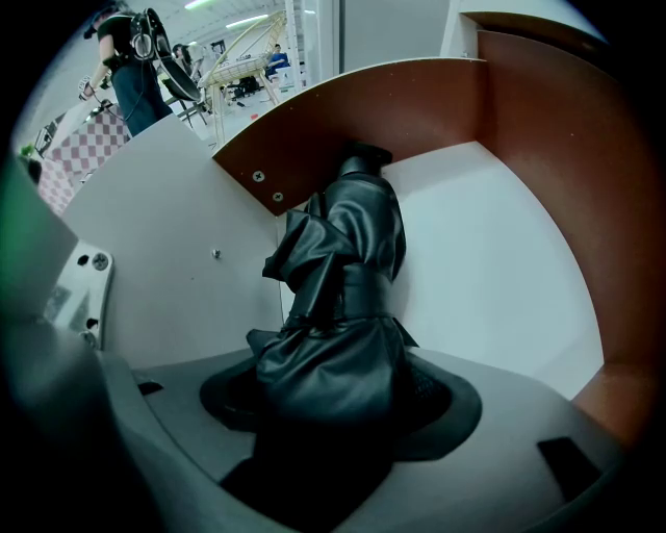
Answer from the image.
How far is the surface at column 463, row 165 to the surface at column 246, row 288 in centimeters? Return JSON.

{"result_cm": 23.6}

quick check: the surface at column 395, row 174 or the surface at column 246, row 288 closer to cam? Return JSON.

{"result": "surface at column 246, row 288"}

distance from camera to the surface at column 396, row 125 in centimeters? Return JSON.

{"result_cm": 11.0}

